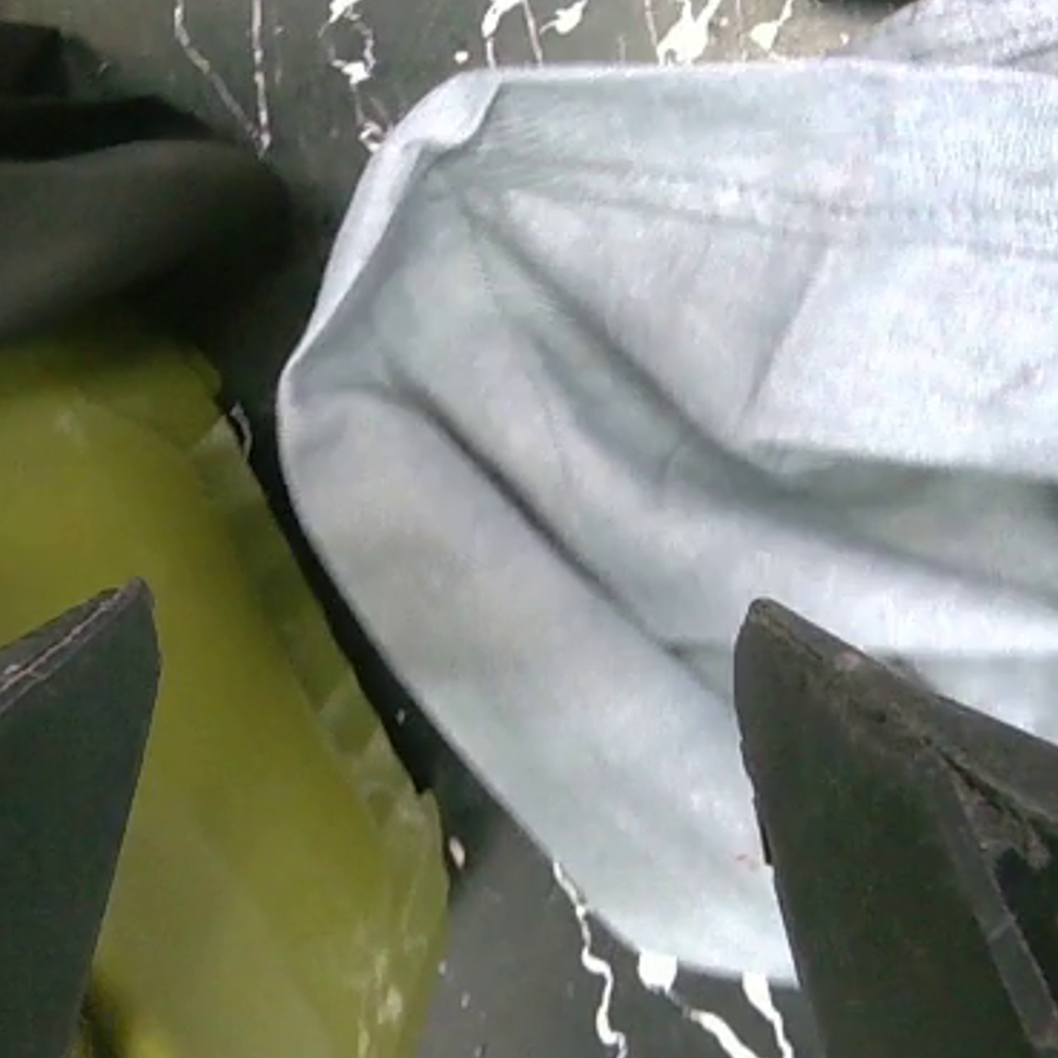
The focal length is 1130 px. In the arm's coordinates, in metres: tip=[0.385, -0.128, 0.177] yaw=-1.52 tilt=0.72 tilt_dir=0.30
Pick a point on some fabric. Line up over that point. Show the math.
Fabric: pixel (961, 339)
Where the gripper would land: (523, 504)
Gap right in the image ≈ 0.074 m
Gap up in the image ≈ 0.034 m
Image right, in the arm's axes = (cos(yaw), sin(yaw)) = (cos(-1.52), sin(-1.52)) = (0.051, -0.999)
Image up, in the arm's axes = (-sin(yaw), cos(yaw)) = (0.999, 0.051)
Move = gap right · image right + gap up · image up = 0.074 · (0.051, -0.999) + 0.034 · (0.999, 0.051) = (0.038, -0.072) m
New position = tip + move = (0.385, -0.128) + (0.038, -0.072) = (0.423, -0.200) m
Length of the move = √(0.038² + (-0.072)²) = 0.081 m
Lined up before moving (within 0.02 m)? 0.081 ≥ 0.02, so no
